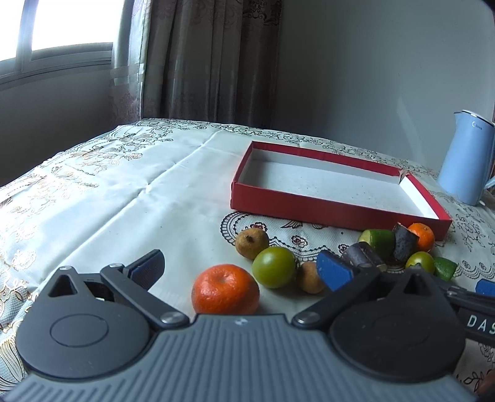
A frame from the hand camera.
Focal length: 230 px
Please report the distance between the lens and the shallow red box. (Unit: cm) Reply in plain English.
About 34.0 cm from the camera.
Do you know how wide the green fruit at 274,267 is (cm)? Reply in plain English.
Somewhere near 3.3 cm.
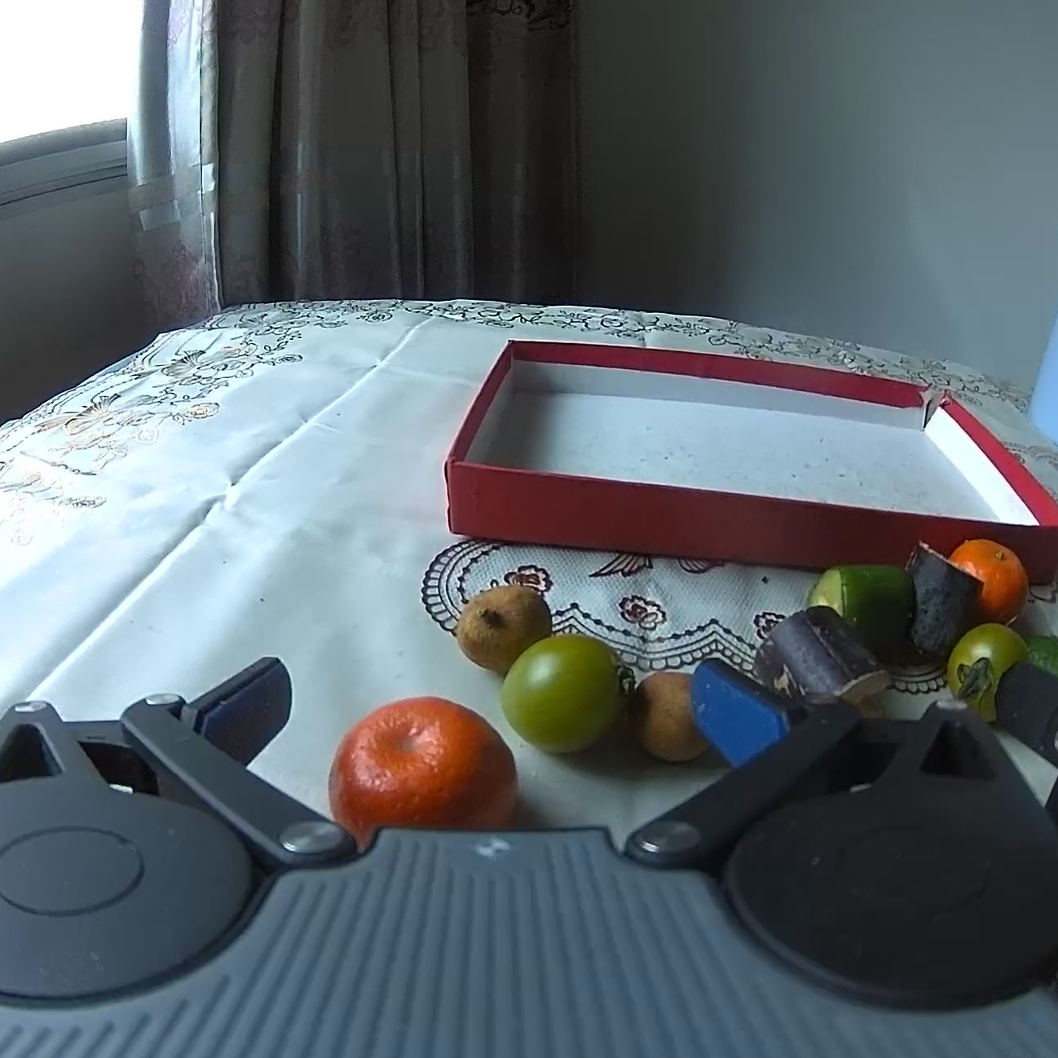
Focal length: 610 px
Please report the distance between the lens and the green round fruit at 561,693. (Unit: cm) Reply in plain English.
About 15.1 cm from the camera.
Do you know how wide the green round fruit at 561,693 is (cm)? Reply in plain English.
Somewhere near 3.3 cm.
